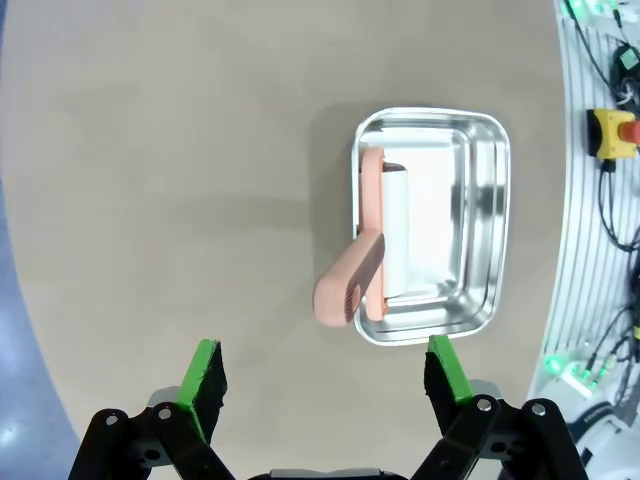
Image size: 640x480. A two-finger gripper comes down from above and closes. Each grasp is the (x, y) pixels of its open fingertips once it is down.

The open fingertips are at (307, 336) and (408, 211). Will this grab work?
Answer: No

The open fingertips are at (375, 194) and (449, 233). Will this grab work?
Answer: No

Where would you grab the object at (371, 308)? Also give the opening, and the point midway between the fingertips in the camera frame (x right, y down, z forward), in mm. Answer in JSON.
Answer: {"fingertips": [[461, 220], [508, 225]], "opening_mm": 51, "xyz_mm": [146, -20, 296]}

